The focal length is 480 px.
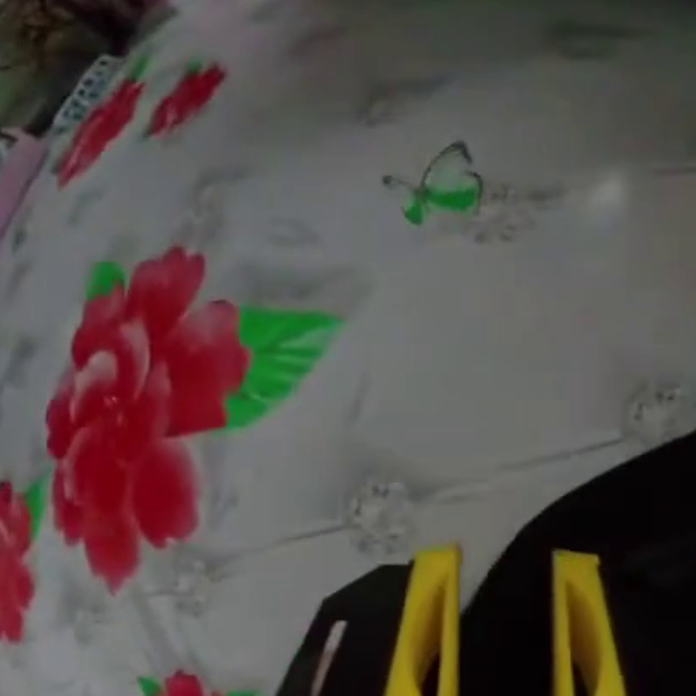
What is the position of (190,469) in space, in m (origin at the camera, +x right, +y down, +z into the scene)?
(-0.085, 0.057, 0.255)

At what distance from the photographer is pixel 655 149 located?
199mm

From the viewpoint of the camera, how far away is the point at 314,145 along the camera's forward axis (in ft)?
0.979

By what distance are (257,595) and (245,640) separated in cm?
2.4

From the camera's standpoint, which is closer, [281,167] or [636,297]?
[636,297]

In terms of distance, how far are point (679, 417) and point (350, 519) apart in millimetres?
140

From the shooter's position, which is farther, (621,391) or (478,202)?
(478,202)

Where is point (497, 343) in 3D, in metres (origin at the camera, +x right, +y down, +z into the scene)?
(0.059, -0.003, 0.195)

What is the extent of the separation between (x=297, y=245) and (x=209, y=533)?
0.151 meters

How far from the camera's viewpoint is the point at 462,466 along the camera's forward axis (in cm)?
18.3

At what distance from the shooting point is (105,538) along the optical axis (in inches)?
11.10

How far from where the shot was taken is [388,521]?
19.0cm

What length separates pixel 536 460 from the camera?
0.556ft

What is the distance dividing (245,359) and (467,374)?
0.118m

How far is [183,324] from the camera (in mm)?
294

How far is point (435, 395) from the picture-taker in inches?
7.86

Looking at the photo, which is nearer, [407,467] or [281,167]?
[407,467]

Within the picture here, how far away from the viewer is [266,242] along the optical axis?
0.283 meters

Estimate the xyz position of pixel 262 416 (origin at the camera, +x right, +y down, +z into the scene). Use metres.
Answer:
(-0.041, 0.030, 0.240)

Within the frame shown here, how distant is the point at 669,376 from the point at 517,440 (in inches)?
2.53

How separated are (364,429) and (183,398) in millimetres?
117
